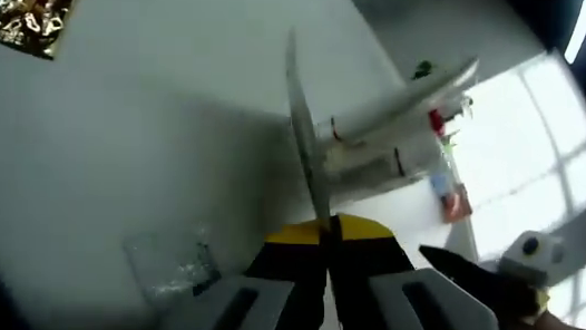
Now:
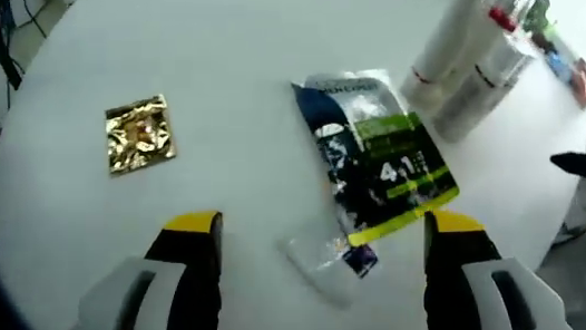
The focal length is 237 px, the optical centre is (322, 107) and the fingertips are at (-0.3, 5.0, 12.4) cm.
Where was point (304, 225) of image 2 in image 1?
[157, 233]
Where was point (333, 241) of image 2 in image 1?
[185, 267]
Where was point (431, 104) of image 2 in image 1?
[326, 159]
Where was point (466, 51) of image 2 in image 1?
[386, 133]
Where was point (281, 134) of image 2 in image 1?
[174, 111]
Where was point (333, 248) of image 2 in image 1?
[184, 274]
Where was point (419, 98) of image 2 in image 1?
[321, 149]
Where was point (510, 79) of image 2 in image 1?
[418, 176]
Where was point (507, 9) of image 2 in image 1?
[446, 117]
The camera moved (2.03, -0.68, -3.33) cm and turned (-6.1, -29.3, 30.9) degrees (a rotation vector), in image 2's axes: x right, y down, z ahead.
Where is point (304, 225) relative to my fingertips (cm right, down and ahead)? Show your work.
Match in image 1: (157, 233)
Lens distortion: too large to triangulate
Depth ≈ 14.6 cm
Right of the camera ≈ -1.2 cm
Down from the camera ≈ 8.0 cm
Offset = (right, down, depth) - fingertips = (-1.2, 8.0, 14.6) - (-0.3, 5.0, 12.4) = (-0.9, 3.0, 2.2) cm
Between the fingers? no
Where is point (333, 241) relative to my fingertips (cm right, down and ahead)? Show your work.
Match in image 1: (185, 267)
Lens distortion: too large to triangulate
Depth ≈ 14.3 cm
Right of the camera ≈ 0.8 cm
Down from the camera ≈ 9.2 cm
Offset = (right, down, depth) - fingertips = (0.8, 9.2, 14.3) - (-0.3, 5.0, 12.4) = (1.1, 4.2, 1.9) cm
Between the fingers? no
